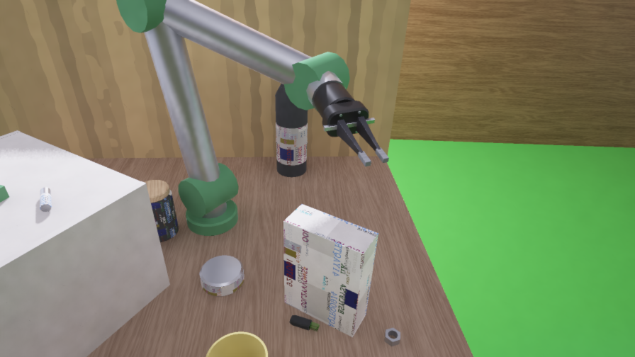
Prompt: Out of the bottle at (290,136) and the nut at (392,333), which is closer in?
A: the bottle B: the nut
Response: B

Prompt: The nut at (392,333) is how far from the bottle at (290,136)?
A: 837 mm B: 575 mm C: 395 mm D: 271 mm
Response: B

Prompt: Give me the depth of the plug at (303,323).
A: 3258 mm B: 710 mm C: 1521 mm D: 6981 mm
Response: B

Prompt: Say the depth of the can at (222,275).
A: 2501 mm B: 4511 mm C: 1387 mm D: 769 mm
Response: D

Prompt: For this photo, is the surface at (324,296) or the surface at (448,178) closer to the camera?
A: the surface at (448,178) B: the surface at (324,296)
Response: B

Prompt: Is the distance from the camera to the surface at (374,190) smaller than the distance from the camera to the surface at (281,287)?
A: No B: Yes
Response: A

